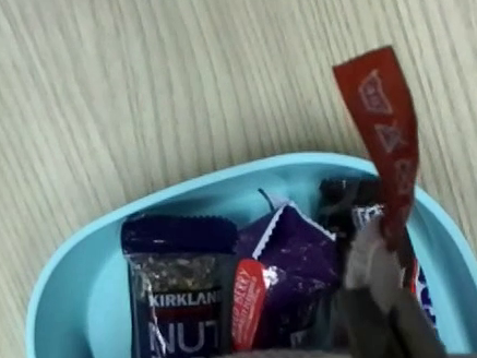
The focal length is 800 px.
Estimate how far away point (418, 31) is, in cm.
29.9
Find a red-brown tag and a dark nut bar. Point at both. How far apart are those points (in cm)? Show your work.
Red-brown tag: at (385, 130), depth: about 17.2 cm
Dark nut bar: at (183, 299), depth: about 32.2 cm
Gap in the image plane: about 6.7 cm
Depth gap = 32.2 - 17.2 = 15.0 cm
Straight-line distance = sqrt(gap in the image plane^2 + depth gap^2) = sqrt(6.7^2 + 15.0^2) = 16.4 cm
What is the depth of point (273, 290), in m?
0.309
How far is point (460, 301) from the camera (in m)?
0.314
